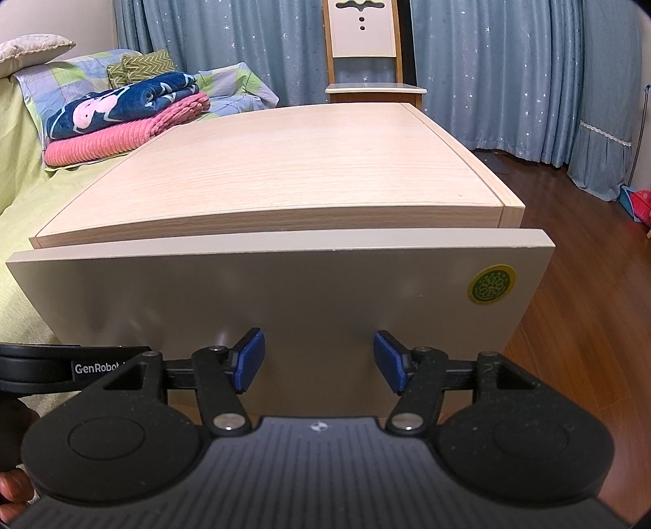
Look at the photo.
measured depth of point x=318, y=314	12.7 cm
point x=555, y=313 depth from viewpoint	69.6 cm
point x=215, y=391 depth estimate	6.8 cm
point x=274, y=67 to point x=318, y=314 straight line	149.3 cm
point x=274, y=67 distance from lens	124.4 cm
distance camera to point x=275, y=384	15.8 cm
